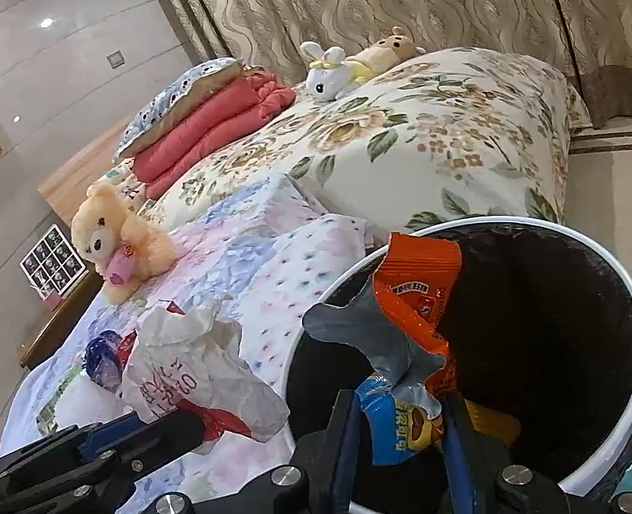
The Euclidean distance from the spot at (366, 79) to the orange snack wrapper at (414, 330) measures 1059 millimeters.
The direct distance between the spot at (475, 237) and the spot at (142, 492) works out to 328 millimeters.
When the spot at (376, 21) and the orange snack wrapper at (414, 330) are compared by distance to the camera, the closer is the orange snack wrapper at (414, 330).
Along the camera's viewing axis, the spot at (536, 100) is 824 millimeters out.
